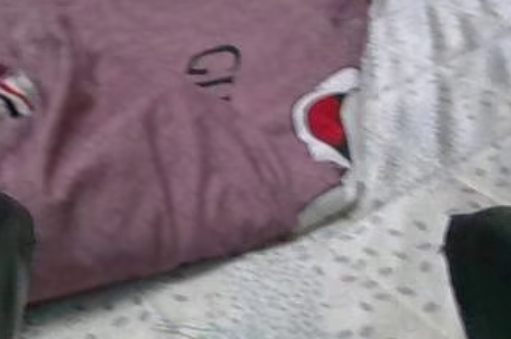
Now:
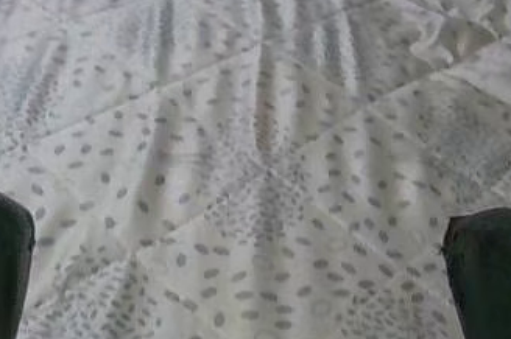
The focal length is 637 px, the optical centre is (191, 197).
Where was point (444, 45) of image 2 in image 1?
out of view
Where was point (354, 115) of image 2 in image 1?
out of view
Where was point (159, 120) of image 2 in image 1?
out of view
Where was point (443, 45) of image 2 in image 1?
out of view
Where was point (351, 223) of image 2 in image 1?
out of view
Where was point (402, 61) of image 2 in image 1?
out of view
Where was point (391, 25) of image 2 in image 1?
out of view
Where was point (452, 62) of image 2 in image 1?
out of view
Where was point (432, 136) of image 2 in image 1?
out of view
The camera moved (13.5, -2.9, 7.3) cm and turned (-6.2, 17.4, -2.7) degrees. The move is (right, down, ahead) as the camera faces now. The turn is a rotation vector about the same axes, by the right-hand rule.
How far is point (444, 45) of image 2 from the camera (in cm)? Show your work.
Same point in image 1: out of view, so can't triangulate
Estimated depth ≈ 51.1 cm
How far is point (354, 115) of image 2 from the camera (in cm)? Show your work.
Same point in image 1: out of view, so can't triangulate
Estimated depth ≈ 43.0 cm
